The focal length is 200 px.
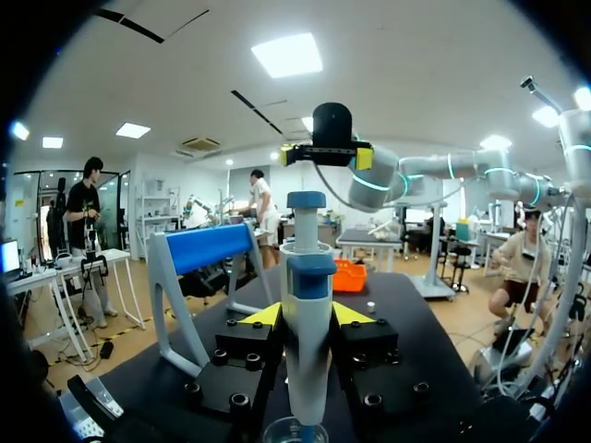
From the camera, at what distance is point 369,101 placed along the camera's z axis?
2.249 m

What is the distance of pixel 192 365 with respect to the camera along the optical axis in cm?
26.7

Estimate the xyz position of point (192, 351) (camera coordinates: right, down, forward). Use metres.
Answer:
(-0.180, 0.192, 0.231)

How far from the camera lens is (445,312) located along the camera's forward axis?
1659 millimetres

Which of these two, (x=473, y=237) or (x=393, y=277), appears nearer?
(x=393, y=277)

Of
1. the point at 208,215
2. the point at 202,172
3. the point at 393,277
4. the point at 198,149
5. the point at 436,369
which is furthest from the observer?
the point at 202,172

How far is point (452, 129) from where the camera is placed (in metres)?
2.474

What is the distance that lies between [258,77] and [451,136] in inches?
141.98

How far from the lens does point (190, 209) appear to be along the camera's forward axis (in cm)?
265.7

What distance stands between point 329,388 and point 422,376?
0.185 metres

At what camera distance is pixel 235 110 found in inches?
96.32

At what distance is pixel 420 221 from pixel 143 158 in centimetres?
733.4

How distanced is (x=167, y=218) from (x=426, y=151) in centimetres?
646.3

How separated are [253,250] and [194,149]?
4656 mm

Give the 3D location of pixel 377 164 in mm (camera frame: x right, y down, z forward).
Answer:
(167, -155, 419)

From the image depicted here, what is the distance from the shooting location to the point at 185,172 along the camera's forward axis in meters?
4.542

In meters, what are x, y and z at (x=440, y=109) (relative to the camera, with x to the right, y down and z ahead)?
(2.017, -1.830, 1.994)

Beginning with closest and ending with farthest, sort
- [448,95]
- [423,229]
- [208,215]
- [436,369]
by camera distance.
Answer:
[436,369]
[448,95]
[208,215]
[423,229]

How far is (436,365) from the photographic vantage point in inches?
10.41

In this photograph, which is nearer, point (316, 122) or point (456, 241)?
point (316, 122)

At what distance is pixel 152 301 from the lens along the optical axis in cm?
25.0

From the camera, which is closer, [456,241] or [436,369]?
[436,369]

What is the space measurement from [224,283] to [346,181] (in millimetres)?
4662
